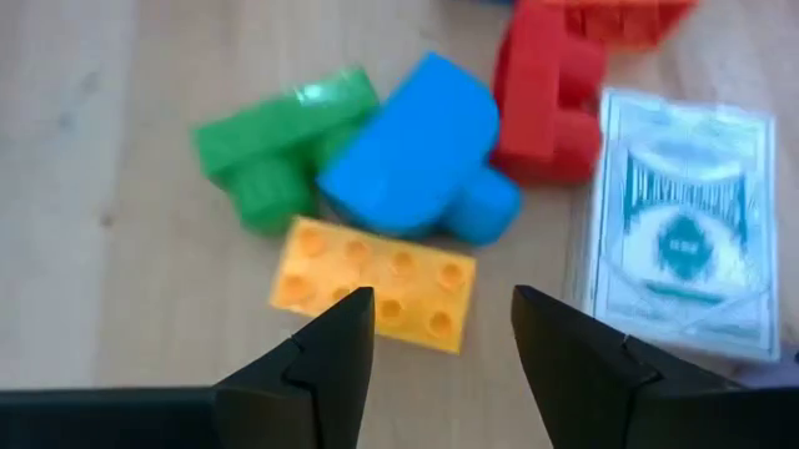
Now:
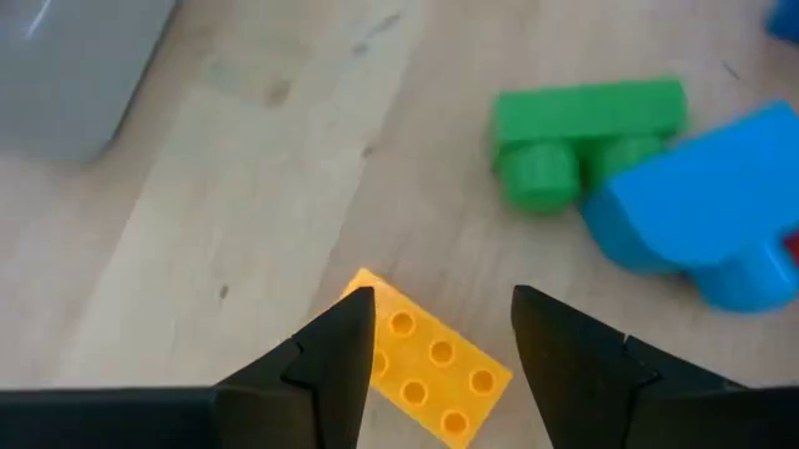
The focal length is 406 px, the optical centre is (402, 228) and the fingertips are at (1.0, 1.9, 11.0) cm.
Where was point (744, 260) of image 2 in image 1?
[467, 192]
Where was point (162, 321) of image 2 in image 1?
out of view
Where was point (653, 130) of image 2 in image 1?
[342, 119]
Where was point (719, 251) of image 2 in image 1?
[443, 195]
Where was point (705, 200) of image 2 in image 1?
[412, 157]
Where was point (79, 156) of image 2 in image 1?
out of view
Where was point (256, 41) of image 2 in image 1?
out of view
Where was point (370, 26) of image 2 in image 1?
[70, 93]
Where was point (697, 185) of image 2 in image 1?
[399, 148]
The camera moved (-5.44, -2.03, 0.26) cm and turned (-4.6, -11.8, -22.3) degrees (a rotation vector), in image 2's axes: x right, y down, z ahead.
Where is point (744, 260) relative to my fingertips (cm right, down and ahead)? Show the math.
Same point in image 1: (467, 192)
Lens distortion: small
Corrected for the turn = (467, 192) rotated by (4.6, 11.8, 22.3) degrees = (572, 203)
Shift in x = 572 - 744 = -172 px
Pixels from centre = 572 - 402 = 170 px
Depth = (focal length · move right - pixels from centre · move ahead) / shift = (406 · (-5.44) - 170 · 0.26) / (-172) = (-2208.64 - 44.2) / (-172) = -2252.84 / (-172) = 13.1 cm
Right of the camera ≈ 11.2 cm
Down from the camera ≈ 1.0 cm
From the fingertips = (right, down, depth) - fingertips = (11.2, 1.0, 13.1) - (1.0, 1.9, 11.0) = (10.2, -0.9, 2.1) cm
Would the fingertips close on that exact spot? no
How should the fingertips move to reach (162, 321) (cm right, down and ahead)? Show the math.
Same point in image 1: out of view, so can't triangulate
Estimated depth ≈ 16.4 cm
Right of the camera = (x - centre x) · depth / focal length = (162 - 402) · 16.4 / 406 = -9.7 cm
Down from the camera = (y - centre y) · depth / focal length = (321 - 228) · 16.4 / 406 = 3.8 cm
From the fingertips = (right, down, depth) - fingertips = (-9.7, 3.8, 16.4) - (1.0, 1.9, 11.0) = (-10.7, 1.9, 5.4) cm
Would the fingertips close on that exact spot? no
